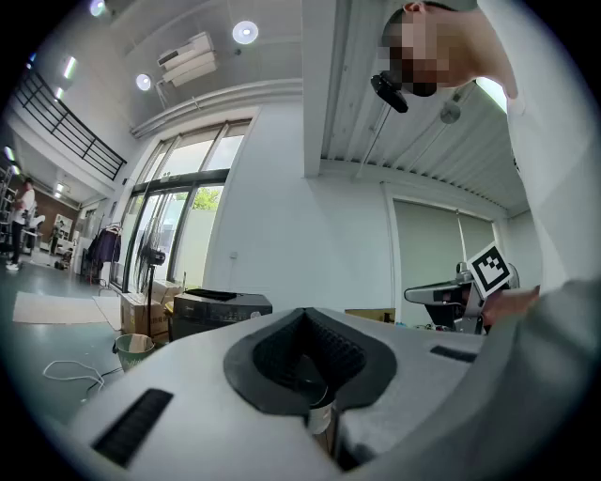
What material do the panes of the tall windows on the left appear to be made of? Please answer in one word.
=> Glass
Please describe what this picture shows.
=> A fisheye view shows a bright, high-ceilinged indoor space with tall windows and white walls, with a gripper in the foreground, a person with a blurred face leaning in at the right beside a device bearing a black-and-white square marker, and another person in the distance at the left.
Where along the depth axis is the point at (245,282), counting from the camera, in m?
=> 1.56 meters or so.
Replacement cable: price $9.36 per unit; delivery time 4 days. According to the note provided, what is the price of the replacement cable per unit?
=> $9.36 per unit
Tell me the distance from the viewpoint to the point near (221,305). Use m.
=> Around 0.71 meters.
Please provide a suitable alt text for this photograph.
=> Fisheye view from a gripper in a bright workshop-like room with a person close by on the right.
